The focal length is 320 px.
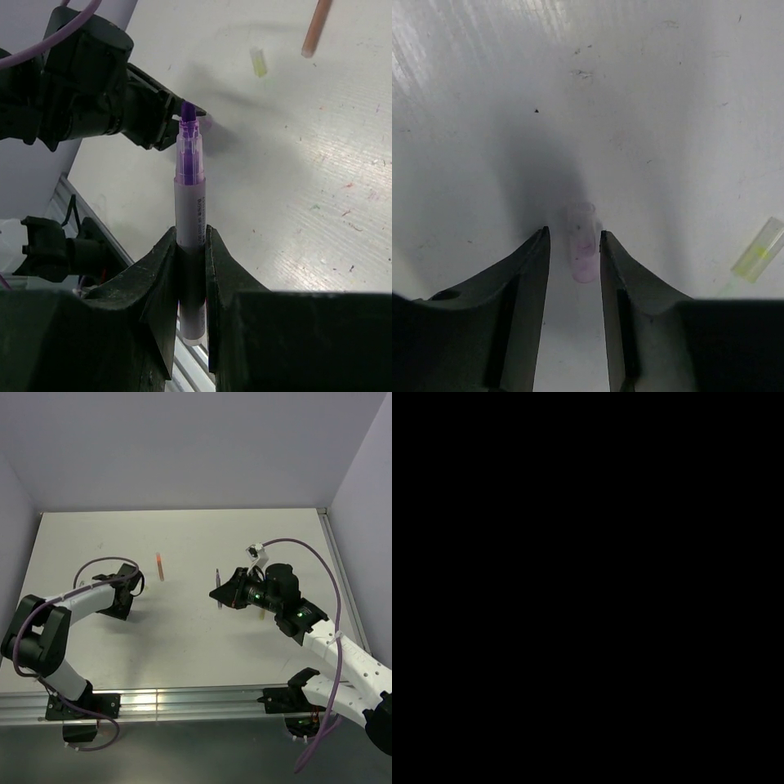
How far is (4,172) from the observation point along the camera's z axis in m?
0.706

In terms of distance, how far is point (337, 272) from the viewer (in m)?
0.301

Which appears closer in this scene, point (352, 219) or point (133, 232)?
point (352, 219)

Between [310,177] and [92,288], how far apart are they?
44.8 centimetres

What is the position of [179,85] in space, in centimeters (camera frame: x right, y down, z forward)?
(-2.8, -18.3, 52.9)

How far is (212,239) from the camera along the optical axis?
0.127 m

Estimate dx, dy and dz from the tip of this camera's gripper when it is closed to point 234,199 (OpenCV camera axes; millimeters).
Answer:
(49, -13, 255)

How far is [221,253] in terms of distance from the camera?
0.110m

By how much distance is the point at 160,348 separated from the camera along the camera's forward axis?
0.270 ft

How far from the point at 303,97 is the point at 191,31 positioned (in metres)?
0.269

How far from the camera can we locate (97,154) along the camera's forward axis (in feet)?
2.243

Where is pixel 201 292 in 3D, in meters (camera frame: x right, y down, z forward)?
(0.002, 0.039, 0.130)

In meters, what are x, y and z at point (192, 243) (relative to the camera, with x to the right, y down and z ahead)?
(-0.001, 0.017, 0.119)

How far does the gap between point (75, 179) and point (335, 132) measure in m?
0.585

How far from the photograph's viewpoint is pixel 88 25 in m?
0.269

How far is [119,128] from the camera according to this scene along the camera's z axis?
36.3cm

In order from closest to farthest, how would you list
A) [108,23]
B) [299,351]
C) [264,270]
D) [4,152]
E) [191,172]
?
[299,351] → [191,172] → [108,23] → [264,270] → [4,152]

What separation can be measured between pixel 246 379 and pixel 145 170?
1.742ft

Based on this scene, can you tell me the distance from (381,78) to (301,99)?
0.083 meters

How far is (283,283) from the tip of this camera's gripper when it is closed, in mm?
224

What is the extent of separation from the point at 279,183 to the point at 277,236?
59mm

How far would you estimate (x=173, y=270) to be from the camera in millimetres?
112

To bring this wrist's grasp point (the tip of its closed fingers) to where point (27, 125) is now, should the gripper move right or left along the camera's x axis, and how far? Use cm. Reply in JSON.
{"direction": "left", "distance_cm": 15.0}

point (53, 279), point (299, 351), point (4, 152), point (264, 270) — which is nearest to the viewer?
point (299, 351)

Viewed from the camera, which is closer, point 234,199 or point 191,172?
point 191,172

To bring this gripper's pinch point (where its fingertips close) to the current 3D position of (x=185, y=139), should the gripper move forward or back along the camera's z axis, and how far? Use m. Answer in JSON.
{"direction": "back", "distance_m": 0.047}
